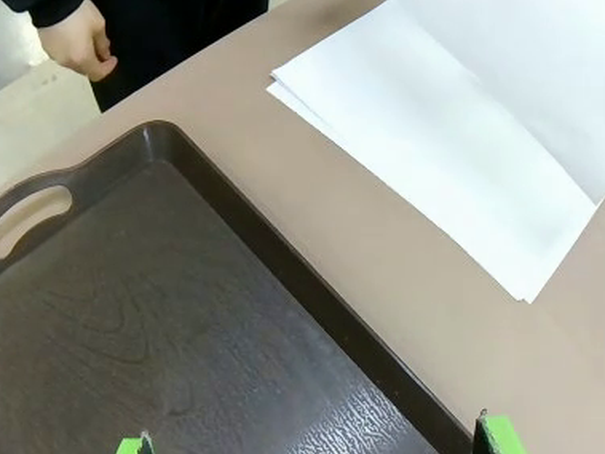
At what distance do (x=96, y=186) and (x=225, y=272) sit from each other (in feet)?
0.424

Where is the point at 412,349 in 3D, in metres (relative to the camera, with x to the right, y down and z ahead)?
(0.086, 0.093, 0.434)

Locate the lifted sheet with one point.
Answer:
(556, 13)

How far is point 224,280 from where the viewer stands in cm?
42.8

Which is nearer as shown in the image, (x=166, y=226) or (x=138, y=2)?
(x=166, y=226)

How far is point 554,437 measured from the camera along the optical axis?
41.5 cm

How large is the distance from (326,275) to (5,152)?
51.34 inches

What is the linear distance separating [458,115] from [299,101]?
16.5cm

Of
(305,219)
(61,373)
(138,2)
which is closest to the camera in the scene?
(61,373)

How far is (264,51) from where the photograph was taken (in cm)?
57.6

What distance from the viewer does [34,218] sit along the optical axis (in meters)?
0.434

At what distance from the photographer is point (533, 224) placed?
51.7cm

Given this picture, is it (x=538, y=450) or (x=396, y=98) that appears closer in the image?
(x=538, y=450)

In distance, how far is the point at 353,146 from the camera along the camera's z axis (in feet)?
1.731

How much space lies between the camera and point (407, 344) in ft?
1.430

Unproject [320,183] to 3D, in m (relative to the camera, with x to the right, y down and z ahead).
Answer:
(0.015, -0.038, 0.497)

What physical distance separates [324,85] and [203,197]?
0.610ft

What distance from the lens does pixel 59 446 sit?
1.145 feet
